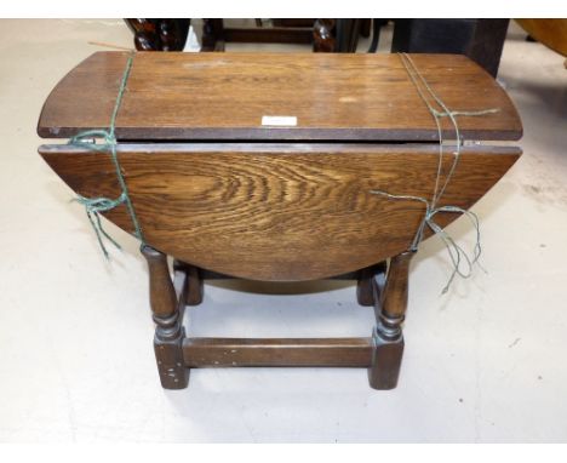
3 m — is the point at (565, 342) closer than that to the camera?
yes
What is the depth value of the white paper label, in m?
1.11 m
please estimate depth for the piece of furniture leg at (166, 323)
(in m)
1.28 m
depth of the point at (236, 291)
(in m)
1.53 m
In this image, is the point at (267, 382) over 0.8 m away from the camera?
yes
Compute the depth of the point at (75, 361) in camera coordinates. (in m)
1.39 m
